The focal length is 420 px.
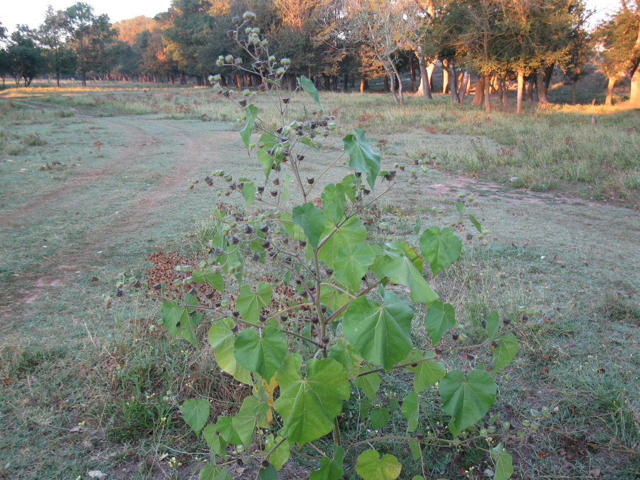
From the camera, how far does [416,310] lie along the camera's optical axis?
138 inches

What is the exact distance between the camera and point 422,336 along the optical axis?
10.3ft

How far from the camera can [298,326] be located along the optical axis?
2830 mm

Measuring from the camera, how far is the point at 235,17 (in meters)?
1.42

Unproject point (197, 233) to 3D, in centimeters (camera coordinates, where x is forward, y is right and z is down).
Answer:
(520, -150, -9)

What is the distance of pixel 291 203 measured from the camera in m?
6.60

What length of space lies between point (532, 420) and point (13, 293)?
4193 mm

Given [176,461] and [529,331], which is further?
[529,331]

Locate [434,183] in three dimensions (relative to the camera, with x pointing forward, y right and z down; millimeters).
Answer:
(8656, 2334, -1152)

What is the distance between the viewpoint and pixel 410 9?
22266mm

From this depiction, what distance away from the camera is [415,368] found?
1705 millimetres

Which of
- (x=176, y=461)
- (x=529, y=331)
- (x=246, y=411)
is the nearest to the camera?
(x=246, y=411)

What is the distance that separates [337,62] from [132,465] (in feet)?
131

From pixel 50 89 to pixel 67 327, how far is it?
3940 cm

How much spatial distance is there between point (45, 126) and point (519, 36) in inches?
762

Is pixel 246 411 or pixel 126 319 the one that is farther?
pixel 126 319

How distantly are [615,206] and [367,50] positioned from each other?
1050 inches

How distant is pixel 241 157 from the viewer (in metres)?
10.6

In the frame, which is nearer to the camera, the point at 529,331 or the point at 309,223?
the point at 309,223

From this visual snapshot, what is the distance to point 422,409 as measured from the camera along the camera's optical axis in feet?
8.14

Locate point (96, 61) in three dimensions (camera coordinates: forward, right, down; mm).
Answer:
(46094, -24260, -19358)

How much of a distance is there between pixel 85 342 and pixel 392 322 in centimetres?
254

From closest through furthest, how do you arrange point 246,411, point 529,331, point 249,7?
point 246,411
point 529,331
point 249,7
